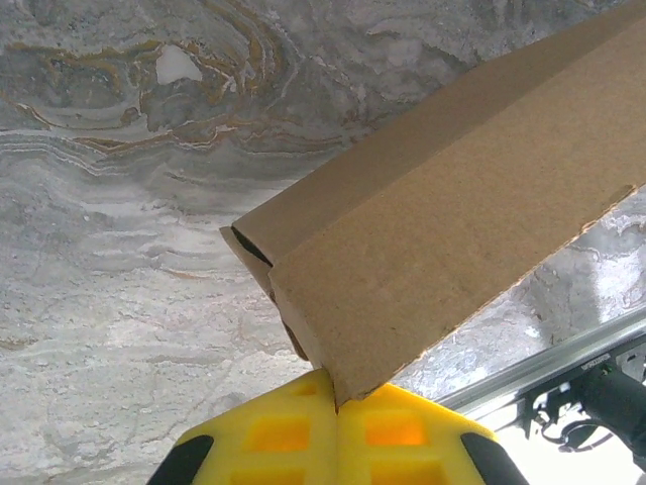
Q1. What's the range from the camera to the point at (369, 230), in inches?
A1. ~3.5 inches

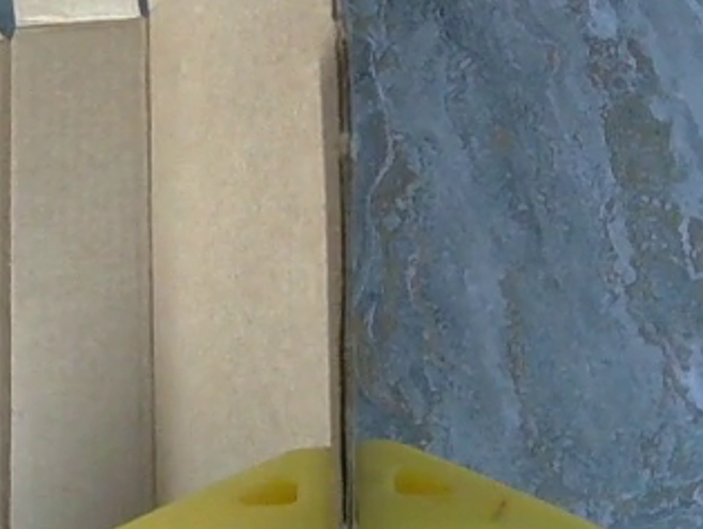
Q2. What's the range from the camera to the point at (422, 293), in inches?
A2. ~11.2 inches

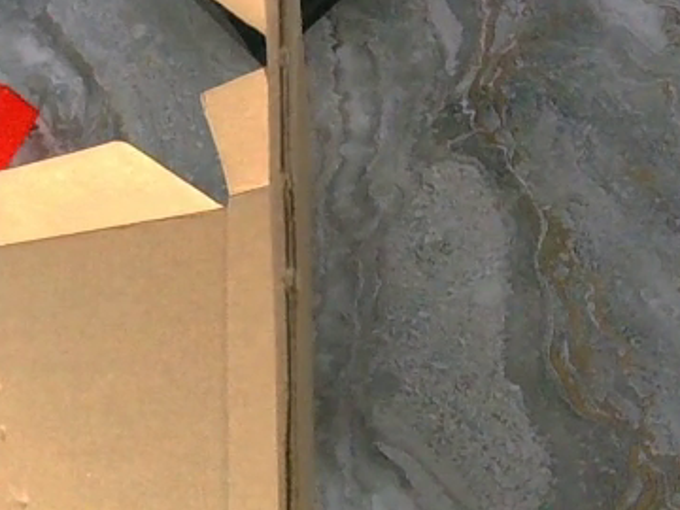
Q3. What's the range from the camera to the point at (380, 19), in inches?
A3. ~14.6 inches

